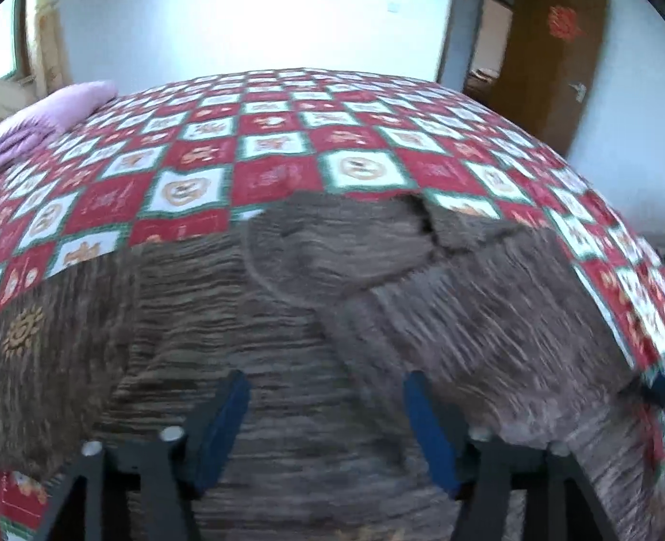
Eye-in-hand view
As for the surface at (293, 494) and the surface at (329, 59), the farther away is the surface at (329, 59).
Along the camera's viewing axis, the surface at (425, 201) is 23.1 cm out.
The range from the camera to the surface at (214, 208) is 25.1 cm.
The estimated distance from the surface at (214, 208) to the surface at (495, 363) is 25.5 cm.
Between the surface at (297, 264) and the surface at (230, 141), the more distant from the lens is the surface at (230, 141).
